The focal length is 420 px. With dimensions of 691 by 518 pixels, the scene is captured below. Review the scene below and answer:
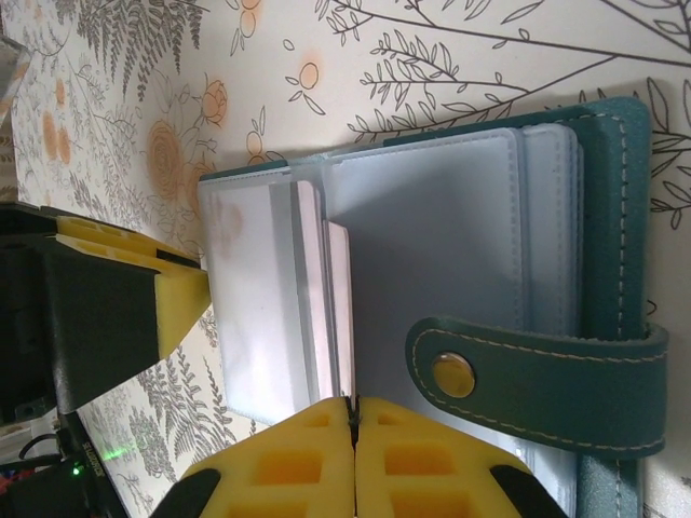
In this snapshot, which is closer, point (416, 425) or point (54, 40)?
point (416, 425)

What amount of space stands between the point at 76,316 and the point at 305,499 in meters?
0.117

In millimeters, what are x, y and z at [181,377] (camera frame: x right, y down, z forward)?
(-95, 67, 238)

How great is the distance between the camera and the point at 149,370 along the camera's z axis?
272 millimetres

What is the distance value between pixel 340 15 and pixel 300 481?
4.68 inches

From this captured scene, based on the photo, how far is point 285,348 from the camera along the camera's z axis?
0.480 feet

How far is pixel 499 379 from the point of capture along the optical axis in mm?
81

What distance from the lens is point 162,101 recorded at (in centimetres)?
20.4

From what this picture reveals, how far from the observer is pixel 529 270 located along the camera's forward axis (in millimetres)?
84

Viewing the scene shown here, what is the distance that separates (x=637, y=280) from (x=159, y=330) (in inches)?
5.88

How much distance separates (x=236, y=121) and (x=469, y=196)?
10.9 cm

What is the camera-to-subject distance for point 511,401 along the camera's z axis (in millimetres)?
80

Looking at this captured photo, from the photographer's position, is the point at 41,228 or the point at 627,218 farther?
the point at 41,228

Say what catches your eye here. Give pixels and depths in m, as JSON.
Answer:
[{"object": "thin pale credit card", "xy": [339, 302], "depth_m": 0.123}]

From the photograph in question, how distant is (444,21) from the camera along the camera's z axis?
3.92 inches

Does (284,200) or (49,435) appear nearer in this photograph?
(284,200)

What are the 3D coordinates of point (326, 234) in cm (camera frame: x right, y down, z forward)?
(-0.7, -0.7, 12.5)

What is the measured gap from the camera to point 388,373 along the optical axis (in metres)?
0.114
